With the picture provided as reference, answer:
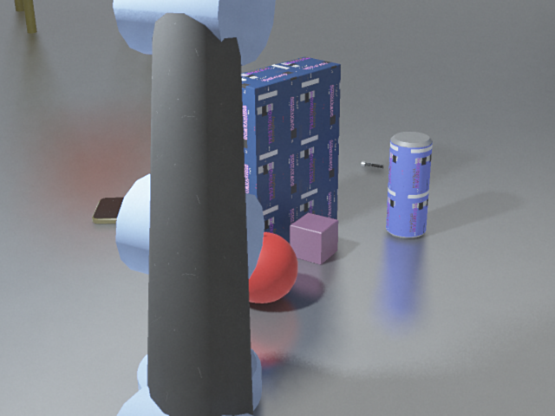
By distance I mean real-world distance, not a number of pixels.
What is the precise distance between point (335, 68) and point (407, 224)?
0.223 meters

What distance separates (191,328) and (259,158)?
0.488 m

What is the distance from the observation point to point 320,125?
1031mm

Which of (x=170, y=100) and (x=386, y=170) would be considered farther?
(x=386, y=170)

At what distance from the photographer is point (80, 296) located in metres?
0.931

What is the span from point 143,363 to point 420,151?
455 millimetres

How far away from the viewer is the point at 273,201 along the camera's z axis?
1.006 m

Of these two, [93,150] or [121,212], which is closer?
[121,212]

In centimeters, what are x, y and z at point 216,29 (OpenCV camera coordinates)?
(-4.4, -13.0, 58.2)

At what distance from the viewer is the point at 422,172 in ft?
3.357

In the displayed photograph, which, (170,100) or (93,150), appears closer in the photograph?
(170,100)

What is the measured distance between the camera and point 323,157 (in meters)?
1.053

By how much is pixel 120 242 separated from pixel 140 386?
5.58 inches

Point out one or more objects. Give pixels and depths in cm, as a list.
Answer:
- can (408, 185): 102.7 cm
- box (292, 140): 100.0 cm
- block (315, 237): 98.7 cm

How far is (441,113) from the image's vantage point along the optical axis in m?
1.564

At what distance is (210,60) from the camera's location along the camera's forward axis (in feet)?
1.888

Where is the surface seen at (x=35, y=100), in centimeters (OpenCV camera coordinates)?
(-51.0, -22.7, 167.9)

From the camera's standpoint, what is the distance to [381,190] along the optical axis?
121.5 centimetres
